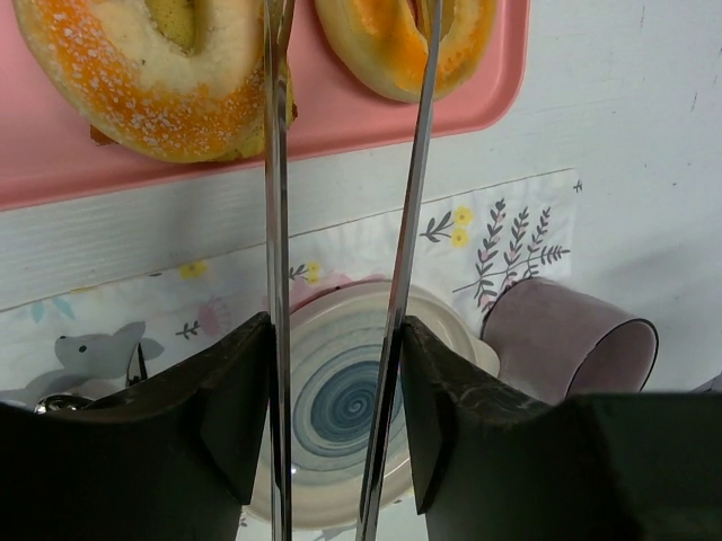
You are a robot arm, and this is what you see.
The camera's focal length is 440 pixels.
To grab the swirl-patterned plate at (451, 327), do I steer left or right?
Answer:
Right, no doubt.
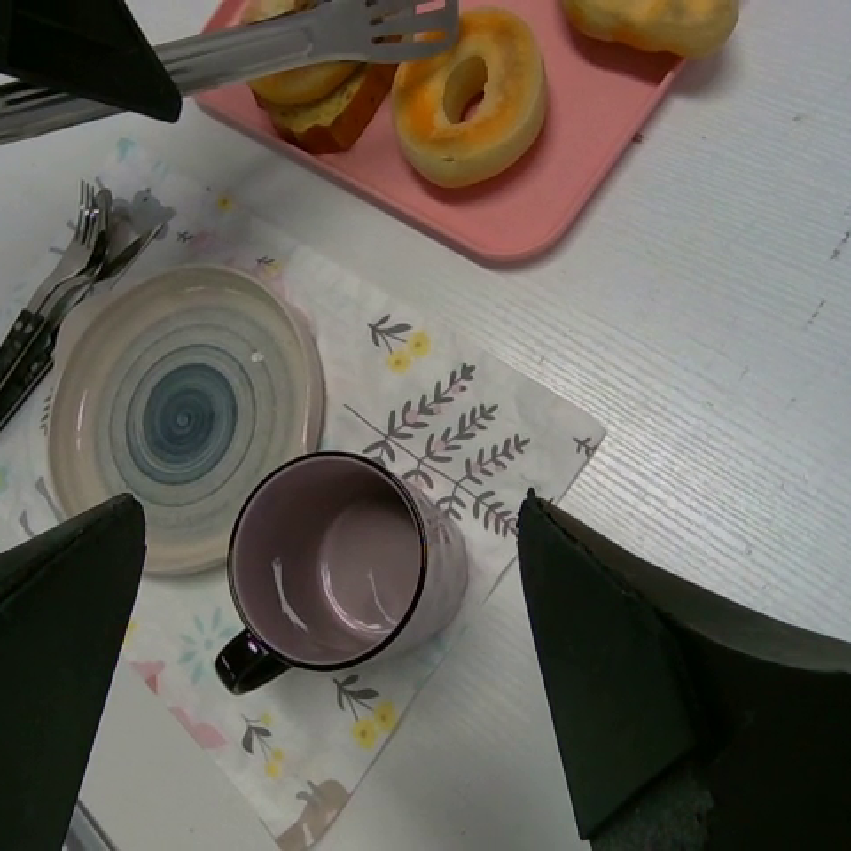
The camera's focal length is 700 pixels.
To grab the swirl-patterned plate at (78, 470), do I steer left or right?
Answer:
Left, no doubt.
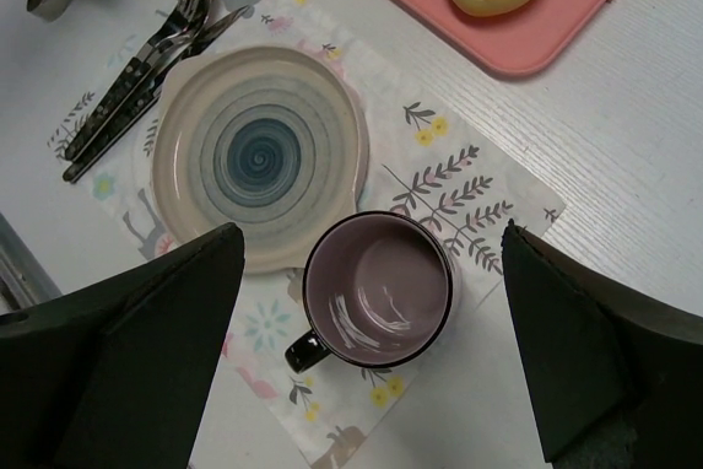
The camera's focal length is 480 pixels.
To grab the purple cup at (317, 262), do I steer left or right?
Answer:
Left, no doubt.
